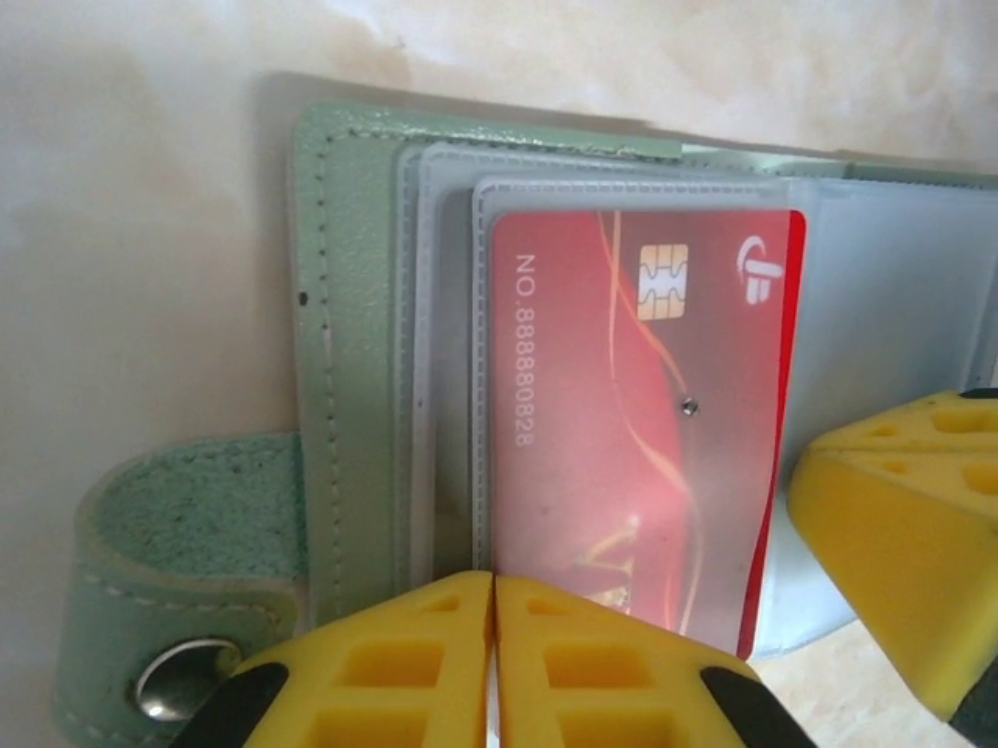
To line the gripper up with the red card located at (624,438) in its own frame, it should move 1.9 centimetres to the right and 2.4 centimetres up.
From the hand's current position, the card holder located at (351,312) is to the left.
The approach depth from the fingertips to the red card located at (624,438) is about 0.9 centimetres.
